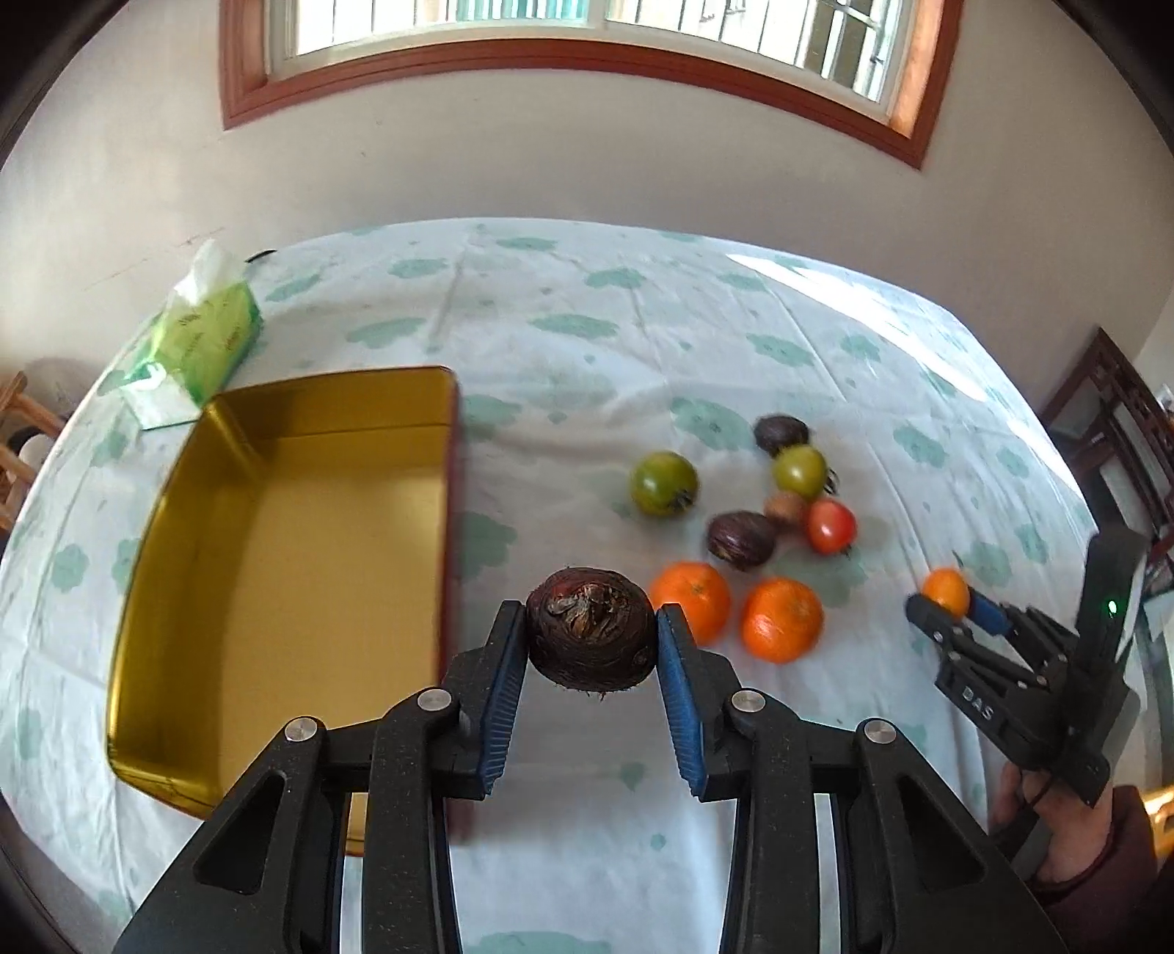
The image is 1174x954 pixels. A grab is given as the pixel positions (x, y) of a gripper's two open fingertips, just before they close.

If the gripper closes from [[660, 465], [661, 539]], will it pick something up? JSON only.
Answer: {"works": true}

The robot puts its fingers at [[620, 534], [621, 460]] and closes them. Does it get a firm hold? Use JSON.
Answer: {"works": false, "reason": "slips"}

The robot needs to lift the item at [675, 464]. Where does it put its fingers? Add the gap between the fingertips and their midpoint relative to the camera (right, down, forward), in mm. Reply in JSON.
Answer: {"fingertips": [[605, 481], [715, 503]], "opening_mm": 63, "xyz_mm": [40, -3, 248]}

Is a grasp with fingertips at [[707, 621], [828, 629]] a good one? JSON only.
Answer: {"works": true}

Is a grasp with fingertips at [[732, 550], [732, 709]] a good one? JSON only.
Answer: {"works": false, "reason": "slips"}

